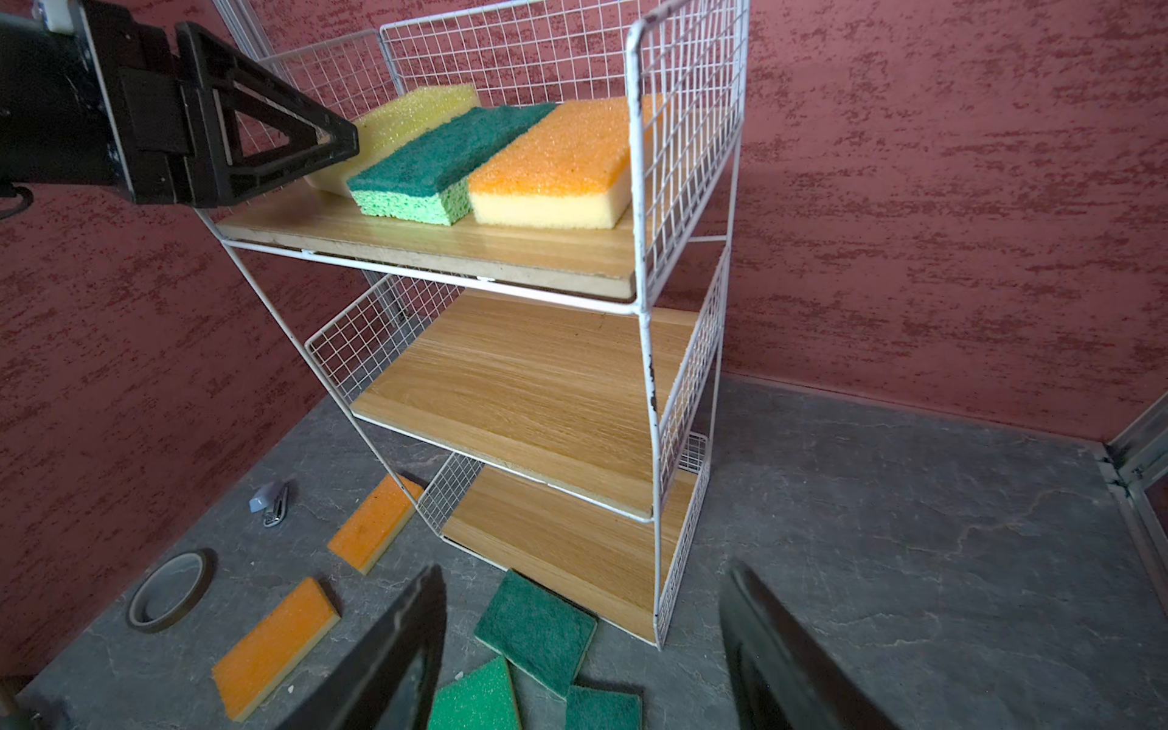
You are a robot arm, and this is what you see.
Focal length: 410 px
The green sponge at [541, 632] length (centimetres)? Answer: It's about 11.4 centimetres long.
